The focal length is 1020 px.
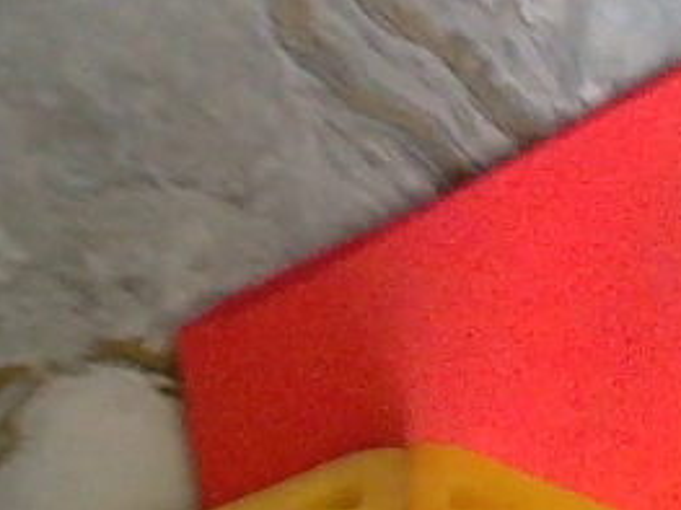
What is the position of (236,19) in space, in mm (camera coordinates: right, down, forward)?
(-7, -16, 66)

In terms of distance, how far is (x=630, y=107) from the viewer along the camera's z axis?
0.10 m

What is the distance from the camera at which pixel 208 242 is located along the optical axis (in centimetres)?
7.2

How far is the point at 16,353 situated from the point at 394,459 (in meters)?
0.04

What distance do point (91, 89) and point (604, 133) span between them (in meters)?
0.06

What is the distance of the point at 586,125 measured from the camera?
0.317 ft

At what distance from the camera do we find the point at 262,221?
0.245ft

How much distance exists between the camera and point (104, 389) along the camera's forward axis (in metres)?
0.07

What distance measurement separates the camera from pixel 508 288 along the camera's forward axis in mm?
98

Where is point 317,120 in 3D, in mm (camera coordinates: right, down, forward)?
(-2, -10, 74)

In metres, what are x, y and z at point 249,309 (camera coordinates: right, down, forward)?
(-0.007, 0.004, 0.076)

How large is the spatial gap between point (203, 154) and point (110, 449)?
2.2cm

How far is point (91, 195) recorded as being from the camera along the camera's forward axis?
64 millimetres

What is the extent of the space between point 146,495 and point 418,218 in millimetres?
30

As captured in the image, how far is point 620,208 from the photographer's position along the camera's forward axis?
0.349 feet

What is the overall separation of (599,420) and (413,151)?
2.06 inches

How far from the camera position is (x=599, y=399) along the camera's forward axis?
118 mm
